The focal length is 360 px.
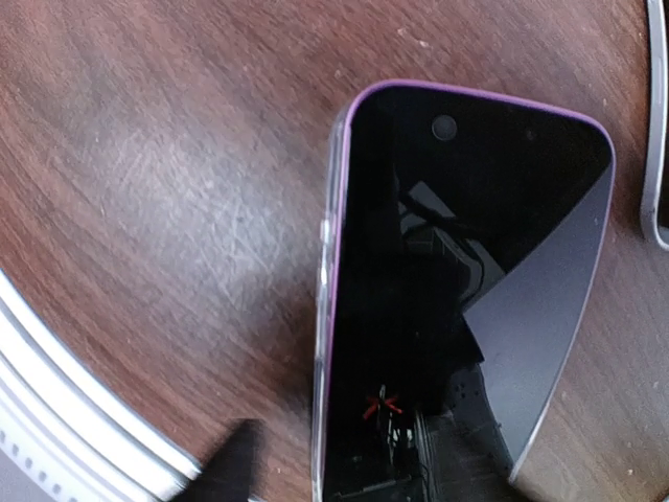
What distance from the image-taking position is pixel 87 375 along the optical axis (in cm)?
10.8

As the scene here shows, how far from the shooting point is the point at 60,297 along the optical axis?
101mm

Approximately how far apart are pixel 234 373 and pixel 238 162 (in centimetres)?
6.5

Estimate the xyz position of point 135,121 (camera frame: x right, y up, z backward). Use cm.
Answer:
(-6.1, 3.8, -8.9)

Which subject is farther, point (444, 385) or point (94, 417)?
point (94, 417)

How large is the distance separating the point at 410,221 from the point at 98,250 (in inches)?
3.80

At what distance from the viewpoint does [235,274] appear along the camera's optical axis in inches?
3.89

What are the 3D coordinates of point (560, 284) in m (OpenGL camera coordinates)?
(0.060, -0.010, -0.083)

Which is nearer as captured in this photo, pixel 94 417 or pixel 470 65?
pixel 470 65

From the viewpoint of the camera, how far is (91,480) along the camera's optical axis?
0.397 ft

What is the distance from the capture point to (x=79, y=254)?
98 millimetres

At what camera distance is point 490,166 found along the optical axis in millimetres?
75

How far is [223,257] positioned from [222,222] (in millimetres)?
10

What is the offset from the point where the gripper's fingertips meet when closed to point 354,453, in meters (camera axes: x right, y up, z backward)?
(0.003, -0.010, -0.007)

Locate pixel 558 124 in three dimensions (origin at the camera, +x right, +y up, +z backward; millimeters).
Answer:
(52, 30, -70)

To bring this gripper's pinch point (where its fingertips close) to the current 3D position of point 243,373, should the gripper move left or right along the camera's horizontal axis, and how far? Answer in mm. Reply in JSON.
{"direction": "left", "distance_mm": 33}

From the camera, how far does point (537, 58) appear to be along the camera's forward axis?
0.275 ft

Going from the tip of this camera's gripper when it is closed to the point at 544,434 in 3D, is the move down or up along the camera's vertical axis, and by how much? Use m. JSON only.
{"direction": "down", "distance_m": 0.020}

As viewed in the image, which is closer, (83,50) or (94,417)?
(83,50)

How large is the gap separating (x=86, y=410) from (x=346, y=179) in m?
0.141

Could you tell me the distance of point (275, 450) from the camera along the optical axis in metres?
0.113

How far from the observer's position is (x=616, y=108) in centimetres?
8.6

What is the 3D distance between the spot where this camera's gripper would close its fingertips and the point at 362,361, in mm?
26

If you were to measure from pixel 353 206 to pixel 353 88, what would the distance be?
3.4cm
